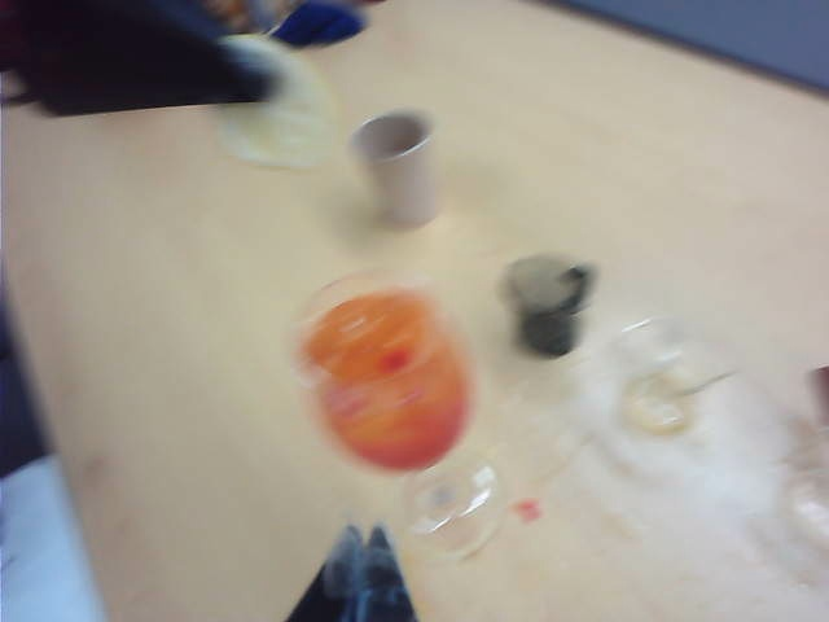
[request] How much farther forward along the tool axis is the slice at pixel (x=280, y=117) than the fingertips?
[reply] Approximately 15.5 centimeters.
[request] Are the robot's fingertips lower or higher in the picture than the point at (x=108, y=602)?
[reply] In the picture, the robot's fingertips appear higher than the point at (x=108, y=602).
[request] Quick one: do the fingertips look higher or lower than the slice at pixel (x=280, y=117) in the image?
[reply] In the image, the fingertips appear lower than the slice at pixel (x=280, y=117).
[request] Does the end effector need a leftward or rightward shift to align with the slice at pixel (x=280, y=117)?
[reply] I'm going with left.
